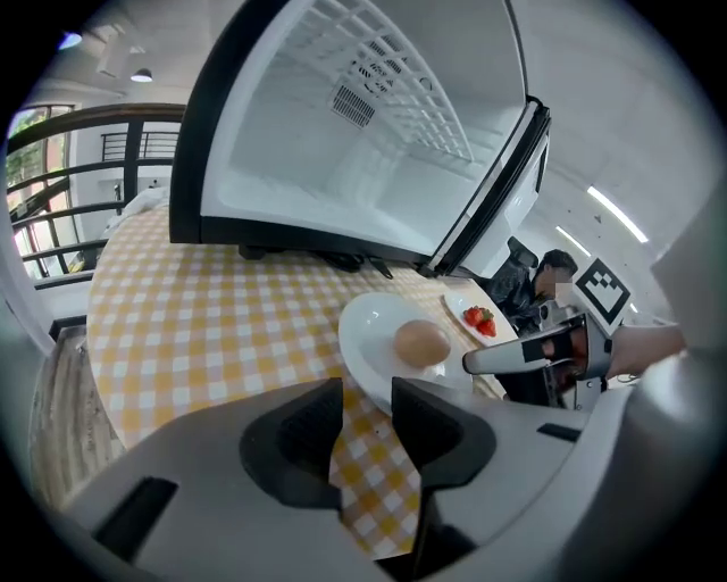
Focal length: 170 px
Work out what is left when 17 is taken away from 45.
28

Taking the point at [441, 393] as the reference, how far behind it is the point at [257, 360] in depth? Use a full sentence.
The distance from the camera to the point at [257, 360] exceeds that to the point at [441, 393] by 0.030 metres.

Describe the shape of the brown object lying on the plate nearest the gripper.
It is a smooth, rounded oval, like an egg.

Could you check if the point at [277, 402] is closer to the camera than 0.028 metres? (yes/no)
no

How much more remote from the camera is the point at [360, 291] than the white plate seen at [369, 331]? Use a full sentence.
The range offset of the point at [360, 291] beyond the white plate seen at [369, 331] is 0.047 metres.

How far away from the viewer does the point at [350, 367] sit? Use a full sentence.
The estimated depth of the point at [350, 367] from the camera is 0.117 metres.

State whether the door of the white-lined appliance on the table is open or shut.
It is open.

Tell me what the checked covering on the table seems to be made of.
It seems to be made of fabric or a cloth-like material.

